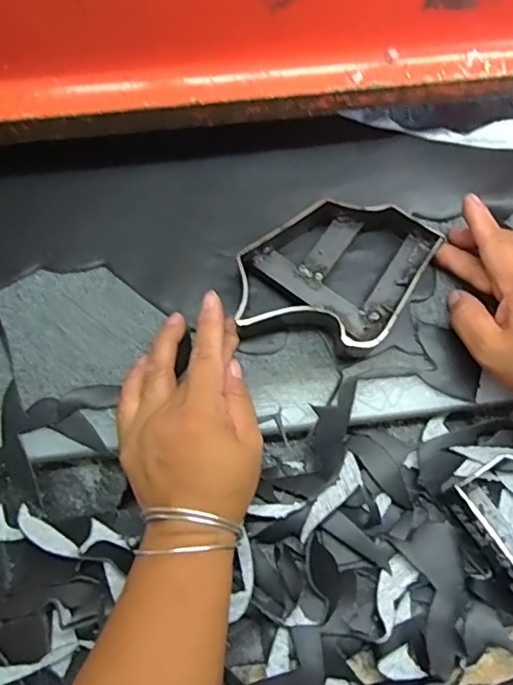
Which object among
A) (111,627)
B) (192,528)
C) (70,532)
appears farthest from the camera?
(70,532)

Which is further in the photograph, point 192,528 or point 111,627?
point 192,528

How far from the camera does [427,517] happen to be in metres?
0.391

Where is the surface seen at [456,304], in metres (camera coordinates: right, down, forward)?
(0.142, -0.027, 0.391)

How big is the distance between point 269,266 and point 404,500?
19.0 cm

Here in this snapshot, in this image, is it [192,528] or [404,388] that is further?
[404,388]

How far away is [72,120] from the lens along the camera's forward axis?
1.226 ft

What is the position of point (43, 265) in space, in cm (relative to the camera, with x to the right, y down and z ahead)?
(-15.7, -5.7, 40.6)

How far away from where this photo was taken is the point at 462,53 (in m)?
0.386

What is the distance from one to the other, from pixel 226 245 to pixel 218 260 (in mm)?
14

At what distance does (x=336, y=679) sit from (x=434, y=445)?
16.6cm

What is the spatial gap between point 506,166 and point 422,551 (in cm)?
29.4

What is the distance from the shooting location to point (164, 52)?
349 mm

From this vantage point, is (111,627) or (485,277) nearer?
(111,627)

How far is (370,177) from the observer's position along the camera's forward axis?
0.431 meters

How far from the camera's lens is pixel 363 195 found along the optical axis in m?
0.428

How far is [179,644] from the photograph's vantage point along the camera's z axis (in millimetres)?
272

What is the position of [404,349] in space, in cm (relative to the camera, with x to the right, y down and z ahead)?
(10.6, 0.5, 39.3)

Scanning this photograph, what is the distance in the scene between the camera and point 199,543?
1.056ft

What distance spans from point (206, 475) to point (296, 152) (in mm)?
260

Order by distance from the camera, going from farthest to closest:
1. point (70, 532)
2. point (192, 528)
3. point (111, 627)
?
1. point (70, 532)
2. point (192, 528)
3. point (111, 627)

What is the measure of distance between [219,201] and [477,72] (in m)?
0.202

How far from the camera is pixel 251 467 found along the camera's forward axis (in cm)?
34.2
